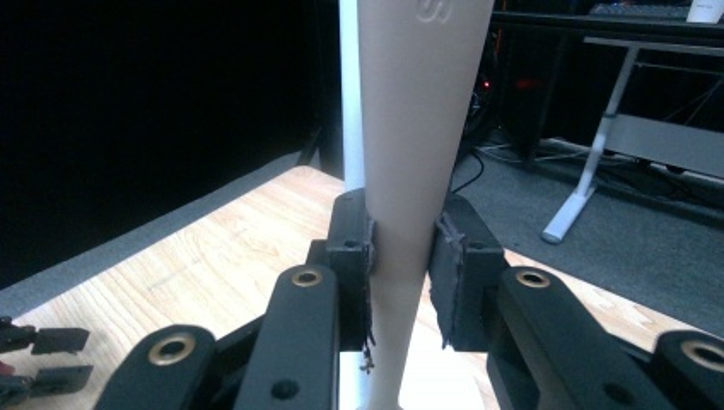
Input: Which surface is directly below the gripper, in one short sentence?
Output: A light wood-grain tabletop is below the gripper.
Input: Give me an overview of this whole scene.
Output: A black two-jaw gripper is closed around a tall, pale, smooth object above a wood-grain table. Behind it are a grey carpeted floor, a dark area on the left, and a desk with a light metal leg on the right. Part of another dark gripper or tool shows at the lower left edge.
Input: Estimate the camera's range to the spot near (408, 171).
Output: about 78 millimetres
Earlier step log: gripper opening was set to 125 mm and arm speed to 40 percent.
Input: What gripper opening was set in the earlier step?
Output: 125 mm
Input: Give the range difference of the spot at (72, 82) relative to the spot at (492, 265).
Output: about 954 millimetres
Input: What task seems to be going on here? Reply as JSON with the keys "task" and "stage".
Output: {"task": "gripping a long pale object over a table", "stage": "object held between the jaws"}
